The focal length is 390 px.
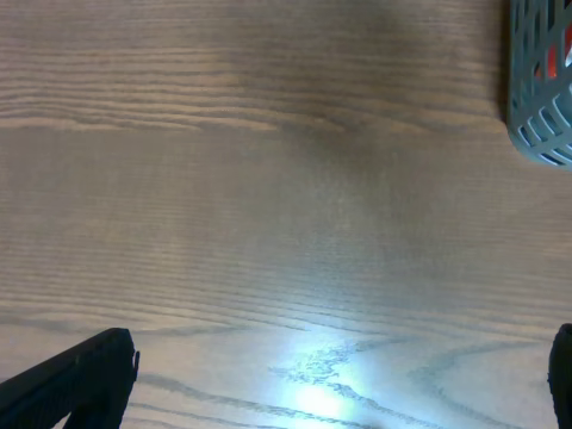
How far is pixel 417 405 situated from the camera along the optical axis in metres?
0.324

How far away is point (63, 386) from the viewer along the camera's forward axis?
0.077m

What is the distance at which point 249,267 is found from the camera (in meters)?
0.357

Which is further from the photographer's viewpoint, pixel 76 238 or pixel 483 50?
pixel 76 238

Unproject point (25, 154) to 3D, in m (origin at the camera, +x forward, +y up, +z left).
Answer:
(0.402, 0.060, 0.257)

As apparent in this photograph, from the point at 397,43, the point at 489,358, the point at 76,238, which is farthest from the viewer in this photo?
the point at 76,238

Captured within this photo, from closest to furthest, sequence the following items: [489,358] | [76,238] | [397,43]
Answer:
1. [489,358]
2. [397,43]
3. [76,238]

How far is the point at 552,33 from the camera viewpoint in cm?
20.8

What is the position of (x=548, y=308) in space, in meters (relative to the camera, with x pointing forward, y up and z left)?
(0.311, -0.080, -0.224)

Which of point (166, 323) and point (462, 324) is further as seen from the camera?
point (166, 323)

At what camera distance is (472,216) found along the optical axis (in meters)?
0.327

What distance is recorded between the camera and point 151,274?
37.2 cm

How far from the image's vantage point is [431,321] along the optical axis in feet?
1.072

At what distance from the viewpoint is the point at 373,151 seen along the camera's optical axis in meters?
0.345

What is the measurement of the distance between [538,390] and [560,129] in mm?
224

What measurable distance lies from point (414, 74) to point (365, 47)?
0.052 metres

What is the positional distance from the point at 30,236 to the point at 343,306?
12.23 inches

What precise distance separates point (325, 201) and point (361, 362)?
145mm

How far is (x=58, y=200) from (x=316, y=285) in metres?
0.264

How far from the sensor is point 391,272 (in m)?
0.336

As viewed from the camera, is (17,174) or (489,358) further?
(17,174)

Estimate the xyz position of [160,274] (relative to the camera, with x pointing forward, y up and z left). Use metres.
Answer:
(0.371, -0.056, 0.116)

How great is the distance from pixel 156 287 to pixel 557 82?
1.143 feet
